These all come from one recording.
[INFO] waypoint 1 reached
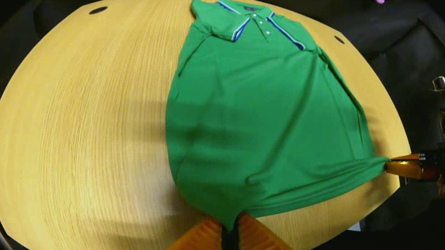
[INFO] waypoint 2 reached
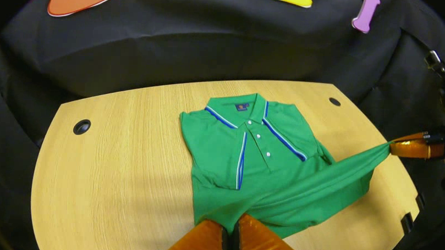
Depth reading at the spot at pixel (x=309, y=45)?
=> around 48.8 centimetres
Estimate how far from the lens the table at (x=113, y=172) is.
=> around 26.7 centimetres
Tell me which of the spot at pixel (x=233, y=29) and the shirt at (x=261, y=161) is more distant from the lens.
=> the spot at pixel (x=233, y=29)
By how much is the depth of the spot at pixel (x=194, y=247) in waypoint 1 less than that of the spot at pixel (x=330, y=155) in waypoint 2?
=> 25.8 centimetres
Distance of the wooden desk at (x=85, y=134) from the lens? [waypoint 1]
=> around 14.4 centimetres
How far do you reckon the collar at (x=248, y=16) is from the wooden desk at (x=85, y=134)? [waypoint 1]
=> around 41.7 centimetres
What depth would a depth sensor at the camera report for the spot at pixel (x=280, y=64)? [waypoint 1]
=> around 26.7 centimetres
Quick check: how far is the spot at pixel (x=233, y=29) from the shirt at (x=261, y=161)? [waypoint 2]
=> around 39.2 centimetres
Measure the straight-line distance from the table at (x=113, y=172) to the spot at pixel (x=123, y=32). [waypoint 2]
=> around 37.0 centimetres
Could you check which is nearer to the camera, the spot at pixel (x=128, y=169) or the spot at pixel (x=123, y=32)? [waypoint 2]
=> the spot at pixel (x=128, y=169)
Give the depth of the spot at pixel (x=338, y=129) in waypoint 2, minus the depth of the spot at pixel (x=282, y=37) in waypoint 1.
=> 12.1 centimetres
